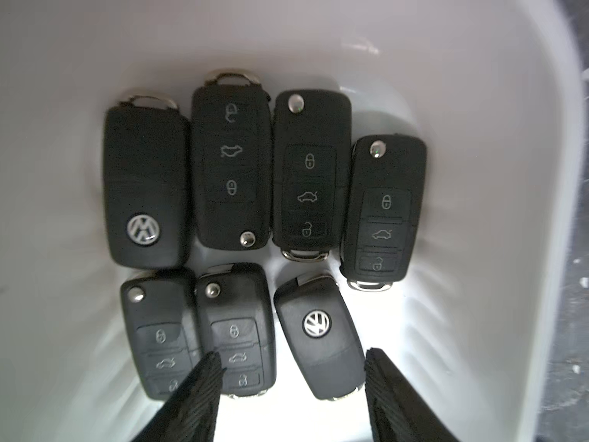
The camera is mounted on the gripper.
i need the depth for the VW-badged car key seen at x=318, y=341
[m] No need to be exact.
0.12 metres.

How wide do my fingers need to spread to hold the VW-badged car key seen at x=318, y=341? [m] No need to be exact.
0.03 metres.

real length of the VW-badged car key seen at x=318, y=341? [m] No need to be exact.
0.07 metres.

